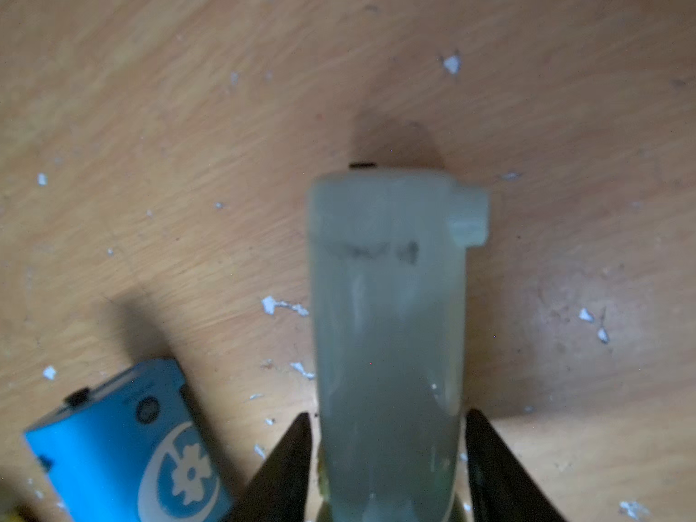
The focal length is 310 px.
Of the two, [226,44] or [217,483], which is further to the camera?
[217,483]

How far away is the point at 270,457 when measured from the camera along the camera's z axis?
0.080 meters

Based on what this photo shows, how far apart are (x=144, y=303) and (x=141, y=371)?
0.022m

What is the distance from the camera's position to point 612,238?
0.073 meters

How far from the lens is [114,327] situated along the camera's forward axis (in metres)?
0.129

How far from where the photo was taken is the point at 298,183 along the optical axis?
92 millimetres

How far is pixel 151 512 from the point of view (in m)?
0.104

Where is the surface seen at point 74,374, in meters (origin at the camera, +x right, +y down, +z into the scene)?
(-0.116, 0.045, 0.144)

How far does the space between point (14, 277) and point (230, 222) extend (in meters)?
0.103

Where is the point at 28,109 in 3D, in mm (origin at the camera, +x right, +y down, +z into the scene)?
(-106, -47, 112)

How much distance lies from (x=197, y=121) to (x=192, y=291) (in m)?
0.053

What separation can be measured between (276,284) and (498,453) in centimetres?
7.8

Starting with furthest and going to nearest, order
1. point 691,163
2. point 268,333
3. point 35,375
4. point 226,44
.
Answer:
point 35,375 → point 268,333 → point 226,44 → point 691,163

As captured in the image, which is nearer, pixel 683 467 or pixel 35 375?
pixel 683 467

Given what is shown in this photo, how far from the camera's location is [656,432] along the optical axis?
0.270 ft

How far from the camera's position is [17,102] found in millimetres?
112

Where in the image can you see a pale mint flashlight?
(389, 290)

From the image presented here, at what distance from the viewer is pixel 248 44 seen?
0.086 m
